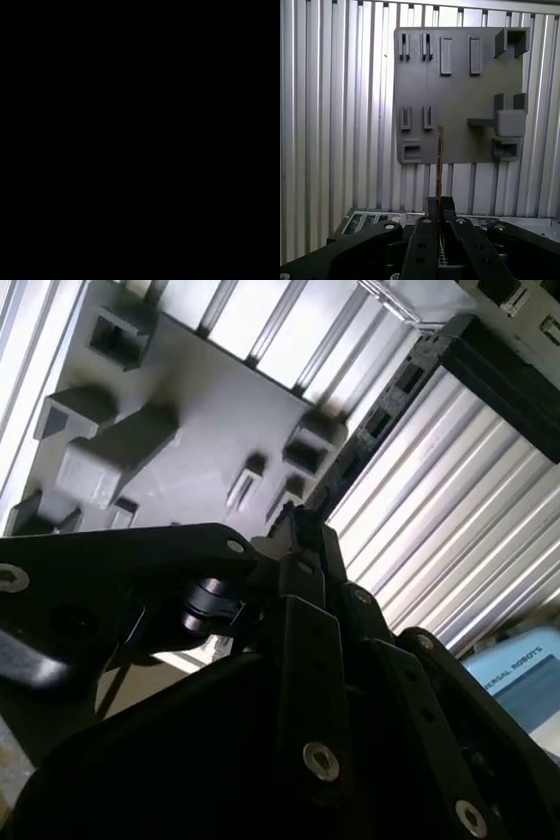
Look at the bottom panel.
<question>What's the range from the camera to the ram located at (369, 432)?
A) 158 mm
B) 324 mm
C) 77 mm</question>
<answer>A</answer>
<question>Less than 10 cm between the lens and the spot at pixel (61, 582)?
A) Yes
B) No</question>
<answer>A</answer>
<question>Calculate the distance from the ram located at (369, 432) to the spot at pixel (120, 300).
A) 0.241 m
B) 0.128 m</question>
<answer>A</answer>
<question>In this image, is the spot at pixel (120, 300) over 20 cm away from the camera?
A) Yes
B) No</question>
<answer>A</answer>
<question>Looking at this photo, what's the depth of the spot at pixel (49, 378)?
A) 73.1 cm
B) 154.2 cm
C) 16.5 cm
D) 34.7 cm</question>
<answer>D</answer>
